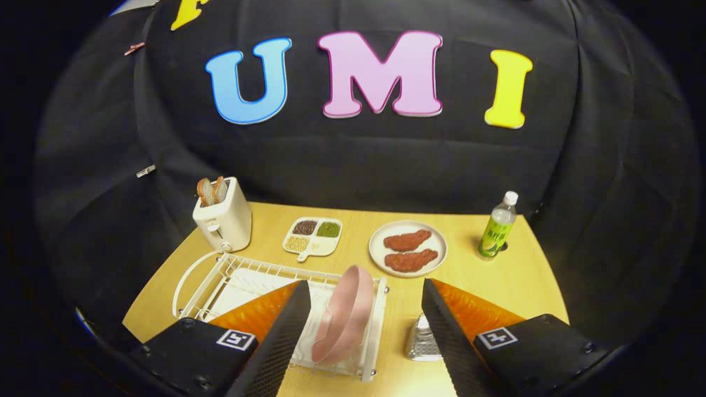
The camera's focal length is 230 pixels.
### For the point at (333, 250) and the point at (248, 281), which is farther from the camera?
The point at (333, 250)

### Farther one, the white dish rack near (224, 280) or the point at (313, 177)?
The point at (313, 177)

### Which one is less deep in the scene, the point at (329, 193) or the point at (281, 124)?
The point at (281, 124)

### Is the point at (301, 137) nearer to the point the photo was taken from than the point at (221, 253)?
No

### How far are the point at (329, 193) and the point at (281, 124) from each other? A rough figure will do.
320 mm

